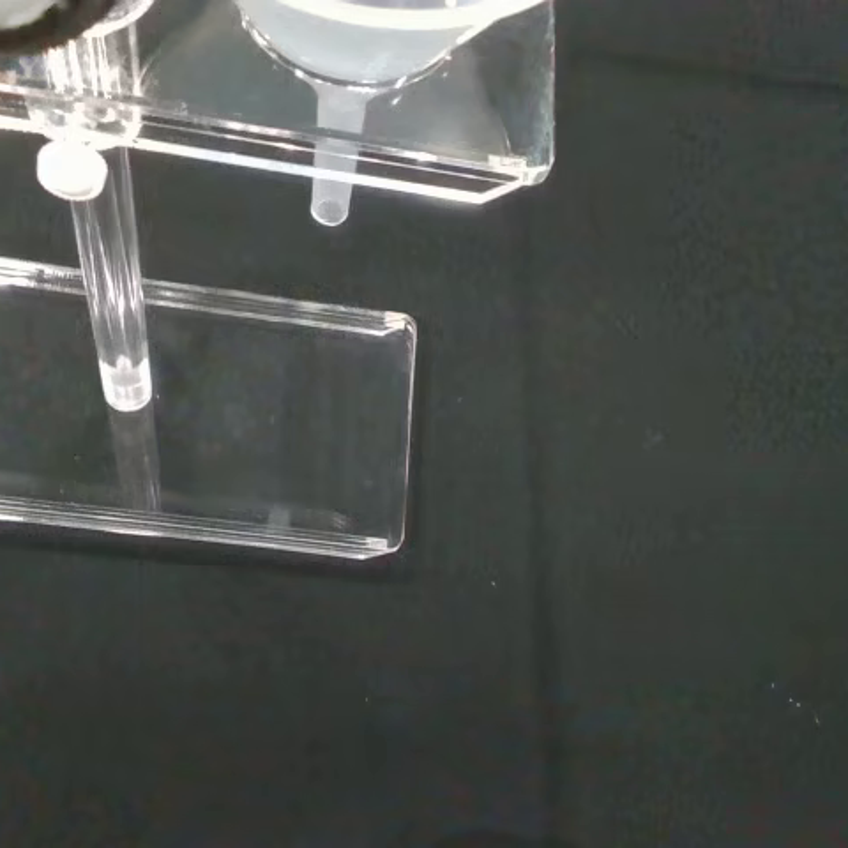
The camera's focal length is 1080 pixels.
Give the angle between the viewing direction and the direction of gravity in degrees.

29 degrees.

